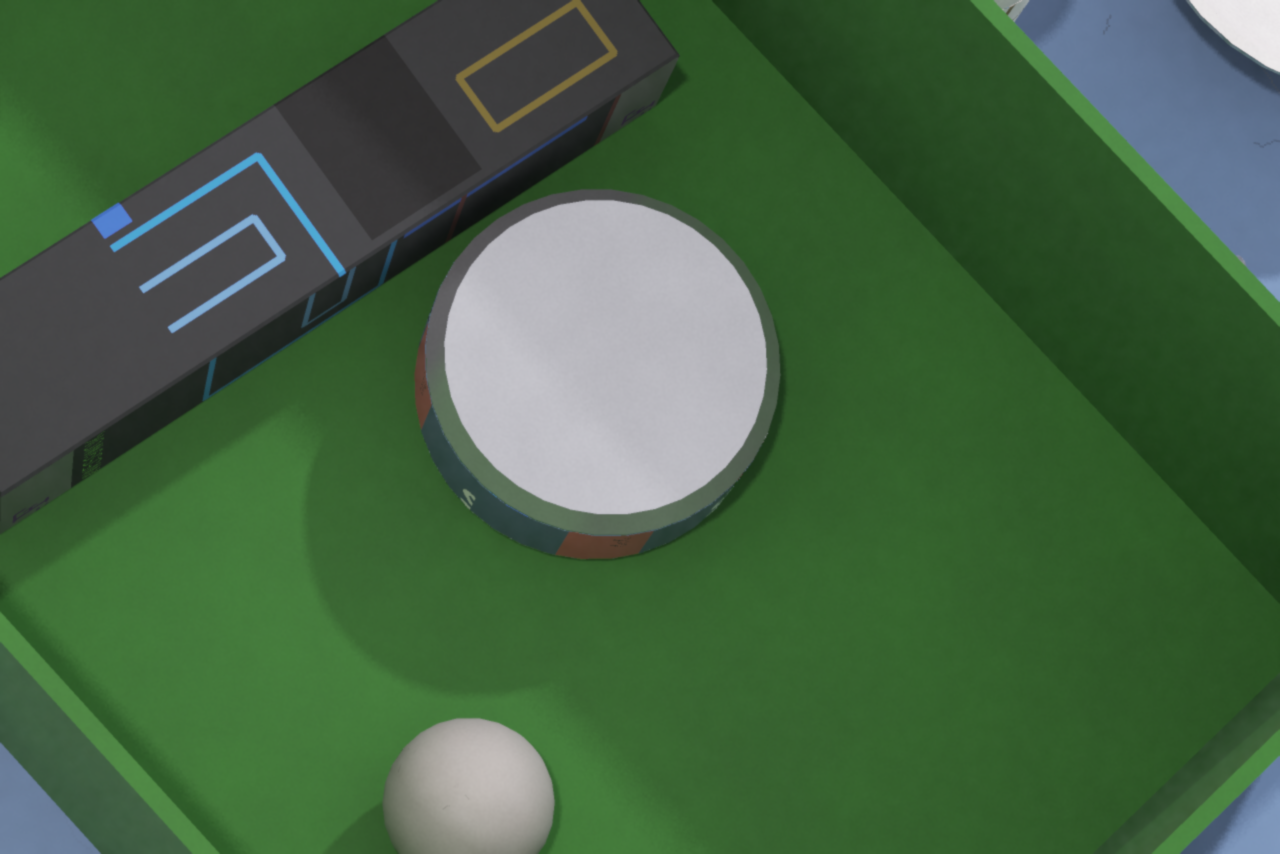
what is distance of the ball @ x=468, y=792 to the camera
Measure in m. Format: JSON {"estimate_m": 0.930}
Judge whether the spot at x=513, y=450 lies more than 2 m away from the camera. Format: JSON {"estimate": false}
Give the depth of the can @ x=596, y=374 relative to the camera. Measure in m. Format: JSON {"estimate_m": 0.964}
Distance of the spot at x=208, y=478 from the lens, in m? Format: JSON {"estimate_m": 0.979}
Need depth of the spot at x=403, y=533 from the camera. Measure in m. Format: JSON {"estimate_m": 0.983}
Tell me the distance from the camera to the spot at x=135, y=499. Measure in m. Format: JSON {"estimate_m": 0.975}
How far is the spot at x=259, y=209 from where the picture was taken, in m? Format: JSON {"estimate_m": 0.957}
